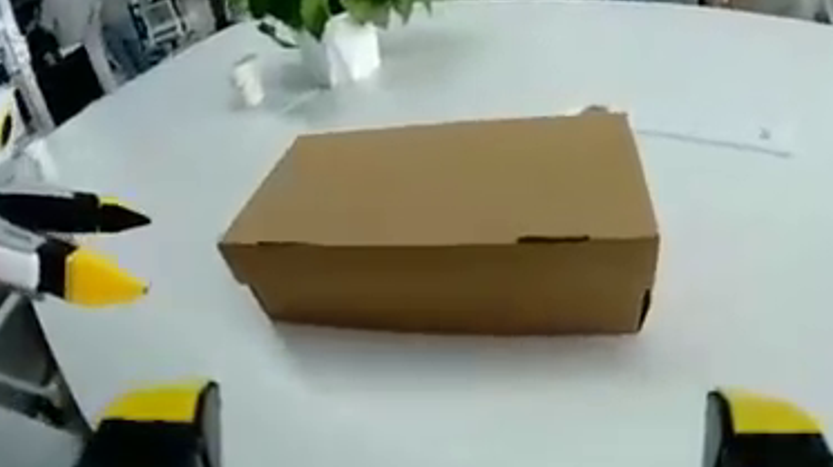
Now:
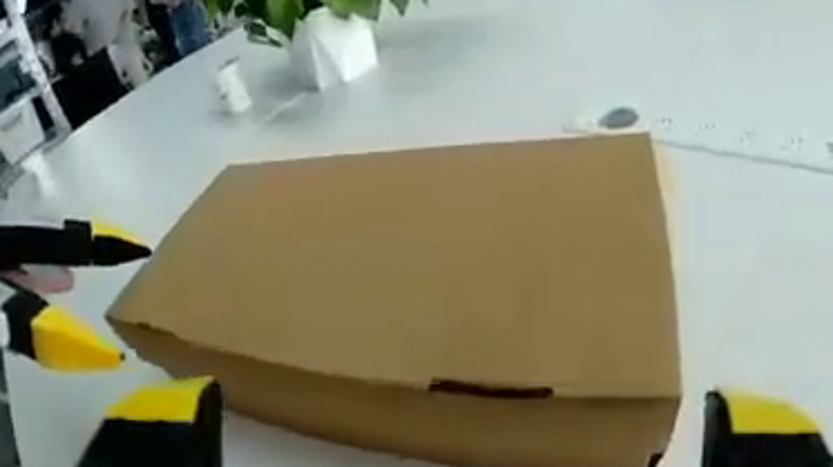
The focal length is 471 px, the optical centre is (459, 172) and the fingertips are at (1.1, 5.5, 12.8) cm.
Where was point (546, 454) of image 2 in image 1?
[551, 308]
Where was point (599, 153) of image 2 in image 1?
[587, 124]
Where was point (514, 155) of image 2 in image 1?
[523, 126]
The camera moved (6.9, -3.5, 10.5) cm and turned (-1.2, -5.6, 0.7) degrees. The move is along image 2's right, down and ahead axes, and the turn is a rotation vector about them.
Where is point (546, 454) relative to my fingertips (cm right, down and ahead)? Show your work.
Match in image 1: (551, 308)
Lens distortion: too large to triangulate
Depth ≈ 16.5 cm
Right of the camera ≈ 3.5 cm
Down from the camera ≈ 11.5 cm
Offset = (right, down, depth) - fingertips = (3.5, 11.5, 16.5) - (1.1, 5.5, 12.8) = (2.4, 6.0, 3.7) cm
Would closing now pinch that exact spot? no
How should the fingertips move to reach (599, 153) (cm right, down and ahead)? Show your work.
Match in image 1: (587, 124)
Lens distortion: small
Corrected for the turn = (587, 124) rotated by (1.2, 5.6, -0.7) degrees = (638, 110)
Shift in y = 110 - 153 = -43 px
Pixels from centre = 110 - 172 = -62 px
Depth = (focal length · move down - pixels from centre · move ahead) / shift = (471 · (-3.5) - (-62) · 10.5) / (-43) = (-1648.5 - (-651)) / (-43) = -997.5 / (-43) = 23.2 cm
Right of the camera ≈ 7.1 cm
Down from the camera ≈ -1.0 cm
Offset = (right, down, depth) - fingertips = (7.1, -1.0, 23.2) - (1.1, 5.5, 12.8) = (6.0, -6.5, 10.4) cm
Would closing now pinch that exact spot? no
